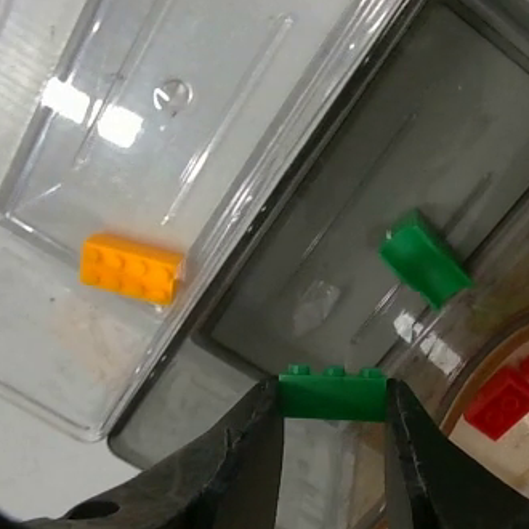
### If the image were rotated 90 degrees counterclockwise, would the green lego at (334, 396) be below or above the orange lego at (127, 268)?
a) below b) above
b) above

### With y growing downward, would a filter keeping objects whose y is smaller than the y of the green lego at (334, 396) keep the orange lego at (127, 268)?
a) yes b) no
a) yes

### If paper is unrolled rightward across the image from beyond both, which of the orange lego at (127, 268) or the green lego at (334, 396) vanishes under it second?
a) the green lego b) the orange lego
a) the green lego

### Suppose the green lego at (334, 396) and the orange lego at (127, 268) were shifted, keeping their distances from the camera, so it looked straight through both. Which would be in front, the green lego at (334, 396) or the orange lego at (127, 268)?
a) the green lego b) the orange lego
a) the green lego

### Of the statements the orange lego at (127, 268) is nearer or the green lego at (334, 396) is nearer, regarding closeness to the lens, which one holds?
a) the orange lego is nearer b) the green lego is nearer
b) the green lego is nearer

